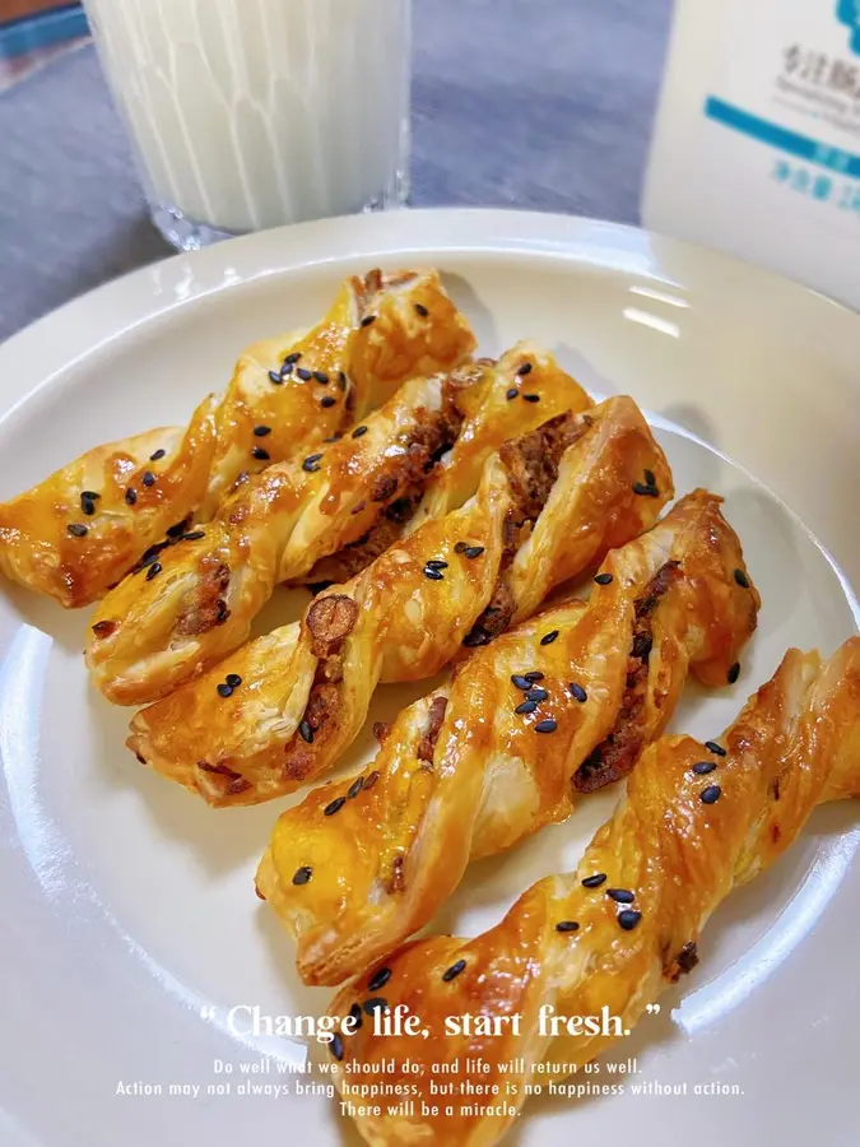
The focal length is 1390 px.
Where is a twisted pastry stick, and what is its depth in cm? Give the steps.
Pixel: (404, 612)
Opposite edges: (171, 776), (649, 432)
Apparent size = √((649 - 171)² + (776 - 432)²) = 589 px
True size ≈ 11.3 cm
Depth = focal length · true size / apparent size = 1390 · 11.3 / 589 = 26.7 cm
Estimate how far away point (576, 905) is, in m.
0.23
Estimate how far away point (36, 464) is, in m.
0.31
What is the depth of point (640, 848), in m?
0.24
